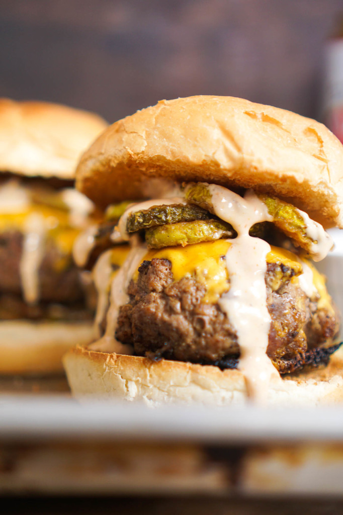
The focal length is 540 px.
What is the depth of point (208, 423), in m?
0.173
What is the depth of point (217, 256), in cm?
21.7
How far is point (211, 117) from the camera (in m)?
0.211
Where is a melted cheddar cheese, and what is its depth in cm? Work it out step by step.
Location: (217, 267)
Endpoints: (144, 258), (323, 278)
Apparent size = sqrt((323 - 144)**2 + (278 - 258)**2) = 180 px
Actual size ~ 7.4 cm
Distance = focal length * actual size / apparent size = 540 * 7.4 / 180 = 22.2 cm
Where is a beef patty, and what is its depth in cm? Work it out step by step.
Location: (210, 328)
Endpoints: (119, 314), (338, 329)
Apparent size = sqrt((338 - 119)**2 + (329 - 314)**2) = 220 px
Actual size ~ 8.9 cm
Distance = focal length * actual size / apparent size = 540 * 8.9 / 220 = 21.8 cm
